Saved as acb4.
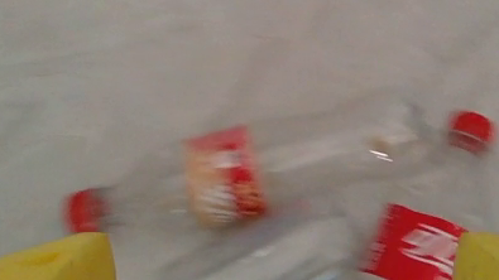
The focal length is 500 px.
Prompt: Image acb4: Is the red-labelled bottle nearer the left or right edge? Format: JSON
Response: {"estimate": "right"}

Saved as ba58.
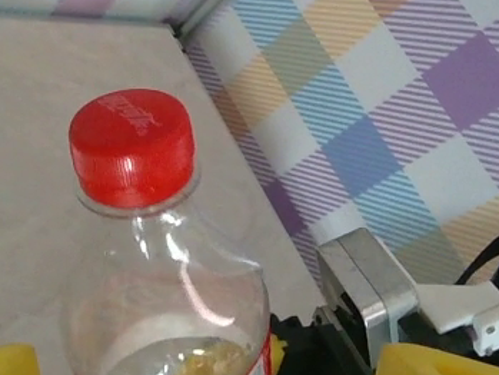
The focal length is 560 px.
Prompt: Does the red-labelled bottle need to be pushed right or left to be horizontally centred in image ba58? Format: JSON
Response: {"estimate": "right"}

